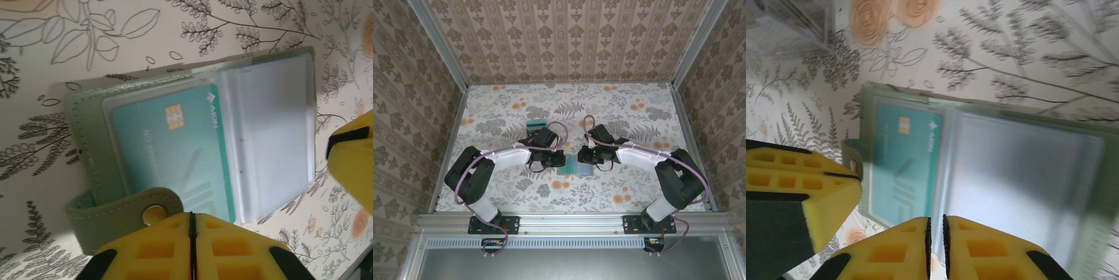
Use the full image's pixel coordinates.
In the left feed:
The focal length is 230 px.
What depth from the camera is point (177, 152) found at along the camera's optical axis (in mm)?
112

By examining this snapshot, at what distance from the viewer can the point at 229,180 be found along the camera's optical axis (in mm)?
132

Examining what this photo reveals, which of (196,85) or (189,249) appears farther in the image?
(196,85)

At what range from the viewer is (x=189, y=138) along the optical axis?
0.113 m

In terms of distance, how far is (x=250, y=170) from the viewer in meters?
0.139

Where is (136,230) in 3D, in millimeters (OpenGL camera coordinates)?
(-21, -35, -89)

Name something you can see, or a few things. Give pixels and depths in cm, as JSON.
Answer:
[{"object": "card holder", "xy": [87, 140], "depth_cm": 9.2}, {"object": "teal credit card", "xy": [175, 157], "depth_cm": 11.1}]

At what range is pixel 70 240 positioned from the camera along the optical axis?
99mm

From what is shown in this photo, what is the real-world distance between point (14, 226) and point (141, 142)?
58 millimetres

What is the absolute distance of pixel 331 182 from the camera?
210 millimetres

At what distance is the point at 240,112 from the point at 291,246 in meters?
0.140

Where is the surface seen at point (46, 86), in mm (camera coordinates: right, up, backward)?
(-53, 20, -84)

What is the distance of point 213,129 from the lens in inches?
4.70

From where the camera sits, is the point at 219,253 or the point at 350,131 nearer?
the point at 219,253

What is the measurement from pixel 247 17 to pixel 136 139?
9.2 centimetres

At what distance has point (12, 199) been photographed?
8.5 cm

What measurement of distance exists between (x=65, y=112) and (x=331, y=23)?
7.44 inches

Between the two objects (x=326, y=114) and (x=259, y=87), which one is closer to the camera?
(x=259, y=87)
